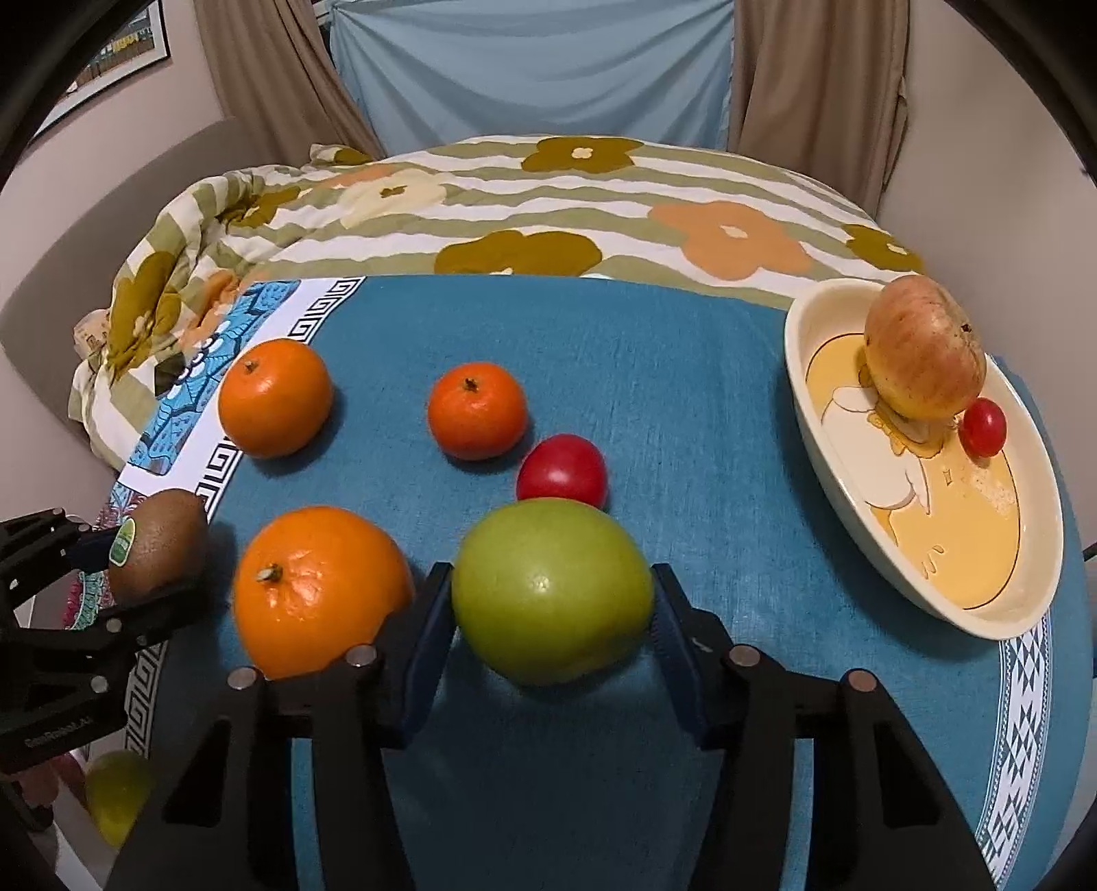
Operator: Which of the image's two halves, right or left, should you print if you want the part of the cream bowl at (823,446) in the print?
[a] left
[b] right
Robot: [b]
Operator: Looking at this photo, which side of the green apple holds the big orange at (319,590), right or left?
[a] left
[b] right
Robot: [a]
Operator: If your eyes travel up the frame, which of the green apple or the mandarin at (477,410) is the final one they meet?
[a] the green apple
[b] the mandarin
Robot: [b]
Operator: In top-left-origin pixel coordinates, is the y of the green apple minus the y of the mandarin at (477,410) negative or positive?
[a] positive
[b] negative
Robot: [a]
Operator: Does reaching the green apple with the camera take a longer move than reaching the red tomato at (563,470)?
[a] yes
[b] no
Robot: [b]
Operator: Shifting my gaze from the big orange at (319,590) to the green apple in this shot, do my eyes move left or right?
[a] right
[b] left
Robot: [a]
